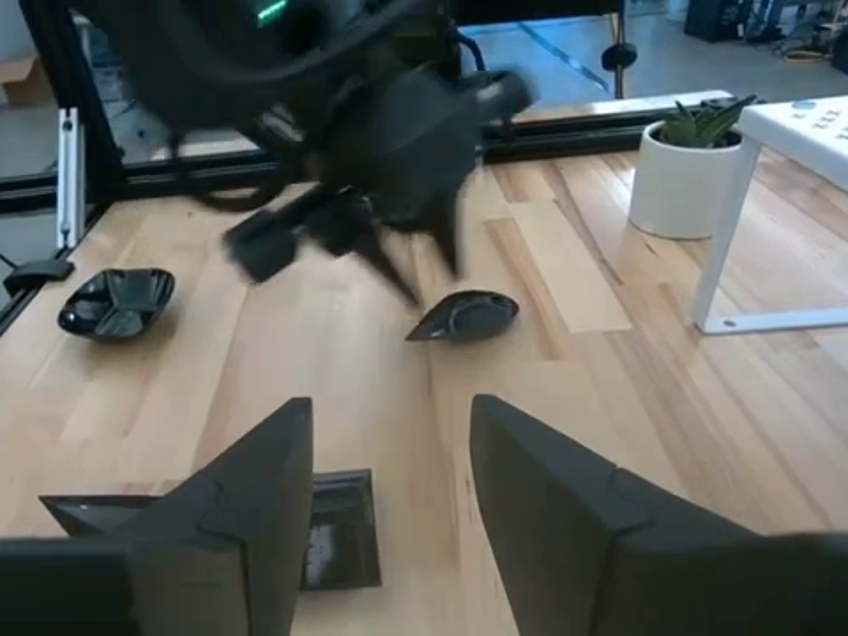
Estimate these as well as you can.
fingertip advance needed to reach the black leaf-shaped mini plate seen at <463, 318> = 260 mm
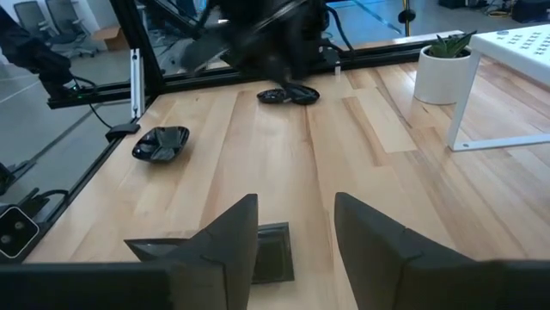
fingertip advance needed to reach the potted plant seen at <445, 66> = 333 mm
